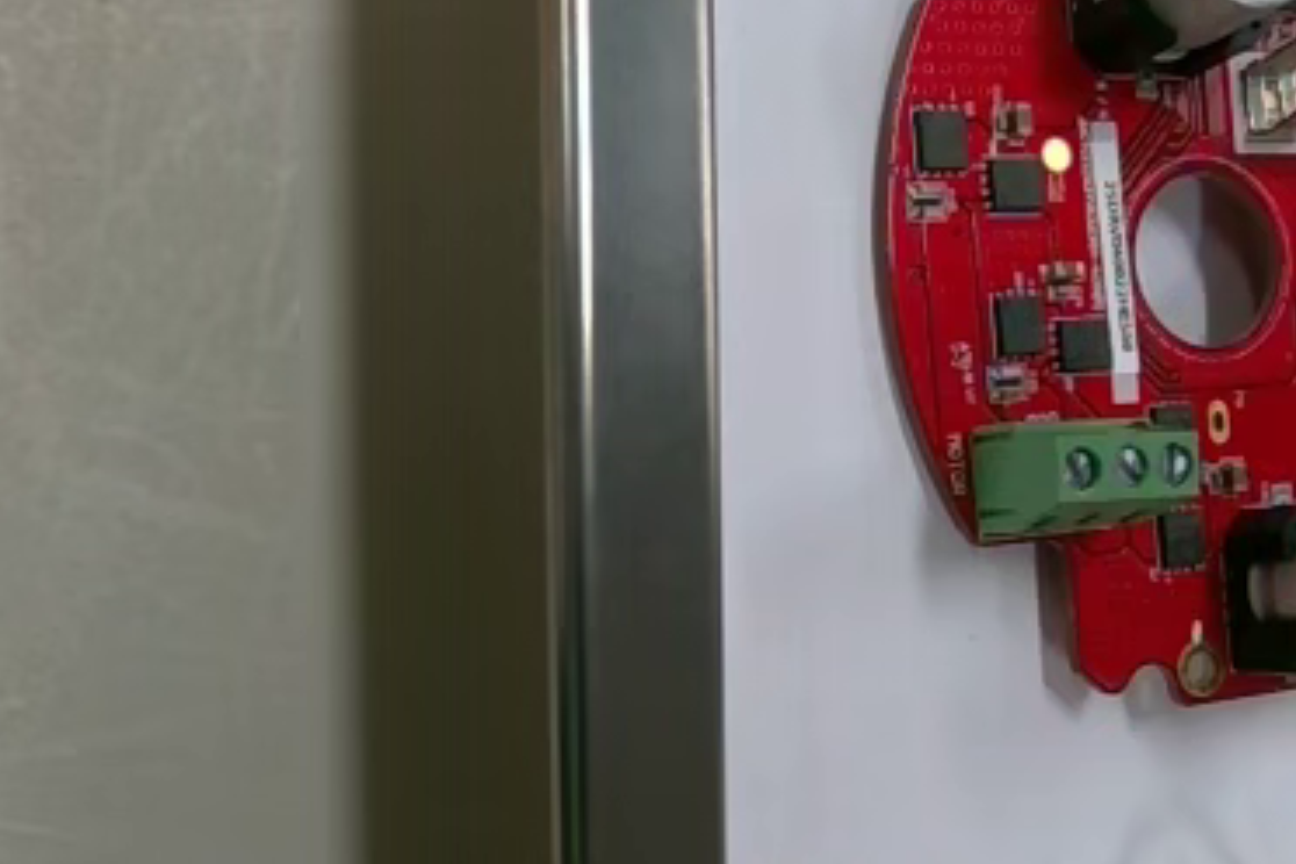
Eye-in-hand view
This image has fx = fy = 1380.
1. Would the red circuit board at (1262, 423) get closer to the centre if the camera's view shifted right?
Options: yes | no
yes
2. Is there more horizontal room between the green terminal block at (1046, 475) and the left edge of the photo than between it and the right edge?
Options: yes | no
yes
